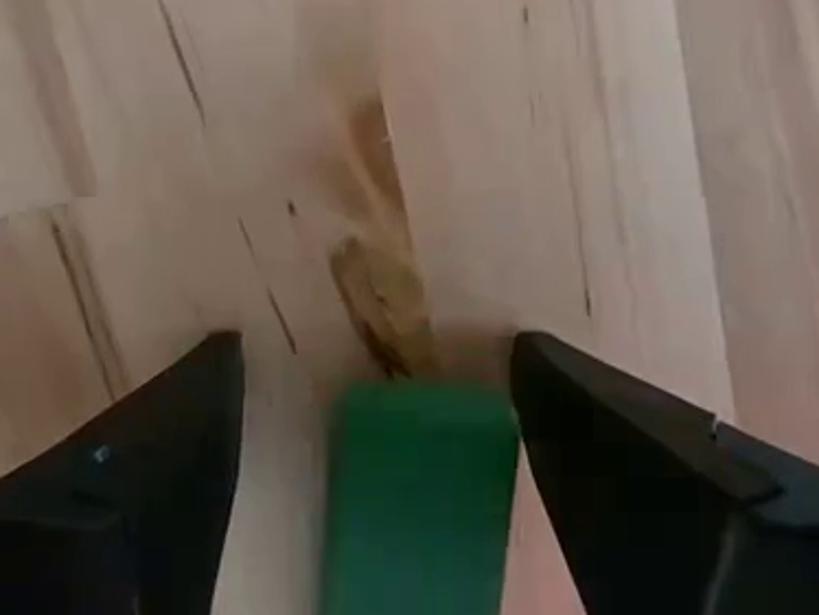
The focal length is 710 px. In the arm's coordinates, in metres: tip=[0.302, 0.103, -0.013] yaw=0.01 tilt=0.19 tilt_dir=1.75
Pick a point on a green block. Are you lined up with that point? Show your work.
Green block: pixel (421, 491)
Spot straight below the gripper: (395, 362)
Error right in the picture ≈ 0.003 m
Error up in the picture ≈ -0.013 m
Picture right, in the arm's axes = (cos(yaw), sin(yaw)) = (cos(0.01), sin(0.01)) = (1.000, 0.010)
Picture up, in the arm's axes = (-sin(yaw), cos(yaw)) = (-0.010, 1.000)
Move = error right · picture right + error up · picture up = 0.003 · (1.000, 0.010) + (-0.013) · (-0.010, 1.000) = (0.003, -0.013) m
New position = tip + move = (0.302, 0.103) + (0.003, -0.013) = (0.305, 0.090) m
Length of the move = √(0.003² + (-0.013)²) = 0.013 m
Lined up (within 0.02 m)? 0.013 < 0.02, so yes
